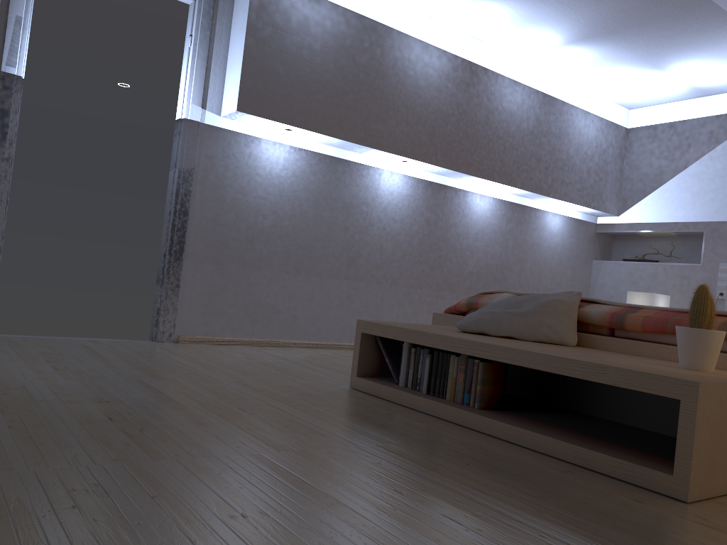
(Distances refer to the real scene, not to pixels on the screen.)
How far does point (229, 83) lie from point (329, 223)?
111 cm

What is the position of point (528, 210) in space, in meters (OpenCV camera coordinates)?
(1.43, -0.54, 5.47)

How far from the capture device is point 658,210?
18.3 feet

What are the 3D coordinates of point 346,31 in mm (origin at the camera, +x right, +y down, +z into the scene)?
(-107, -1541, 4026)

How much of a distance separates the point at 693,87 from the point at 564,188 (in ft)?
4.24

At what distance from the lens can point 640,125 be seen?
580 centimetres

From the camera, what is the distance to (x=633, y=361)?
2.06m

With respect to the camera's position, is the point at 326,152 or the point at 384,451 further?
the point at 326,152

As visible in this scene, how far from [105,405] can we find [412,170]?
3202 mm

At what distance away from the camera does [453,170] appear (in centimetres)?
462

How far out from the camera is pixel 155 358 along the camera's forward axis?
3.02m

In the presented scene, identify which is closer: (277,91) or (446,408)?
(446,408)

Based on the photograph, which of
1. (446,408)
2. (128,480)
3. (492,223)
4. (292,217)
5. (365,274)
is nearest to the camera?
(128,480)

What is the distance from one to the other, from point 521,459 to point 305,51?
289 cm

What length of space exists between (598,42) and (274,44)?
2.37 metres

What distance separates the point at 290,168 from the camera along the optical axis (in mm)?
4086

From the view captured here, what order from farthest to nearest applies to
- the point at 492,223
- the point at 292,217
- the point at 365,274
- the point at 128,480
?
the point at 492,223
the point at 365,274
the point at 292,217
the point at 128,480

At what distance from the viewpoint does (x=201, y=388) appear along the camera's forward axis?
93.8 inches

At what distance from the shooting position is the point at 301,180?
4.14 metres

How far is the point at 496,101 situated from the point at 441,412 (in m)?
3.22

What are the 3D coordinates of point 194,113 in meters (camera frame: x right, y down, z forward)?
(-0.99, -0.93, 3.69)

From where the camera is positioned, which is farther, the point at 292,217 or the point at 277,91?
the point at 292,217

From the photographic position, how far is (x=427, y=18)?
4411 millimetres
